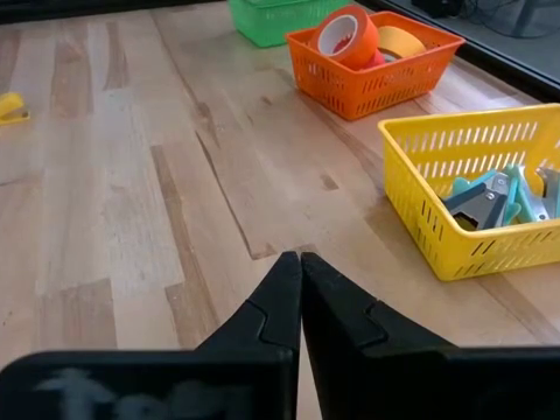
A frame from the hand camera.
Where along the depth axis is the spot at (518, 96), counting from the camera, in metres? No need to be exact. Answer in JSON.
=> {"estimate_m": 0.42}
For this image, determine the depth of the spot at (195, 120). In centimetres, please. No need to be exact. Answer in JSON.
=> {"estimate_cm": 37}
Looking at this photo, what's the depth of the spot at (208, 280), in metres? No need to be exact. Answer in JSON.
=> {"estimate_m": 0.23}
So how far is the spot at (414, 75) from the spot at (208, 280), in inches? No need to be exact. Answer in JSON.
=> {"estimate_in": 11}
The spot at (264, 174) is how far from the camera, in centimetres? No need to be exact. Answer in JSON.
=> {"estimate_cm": 31}
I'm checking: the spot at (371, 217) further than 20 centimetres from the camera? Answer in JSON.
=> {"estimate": true}
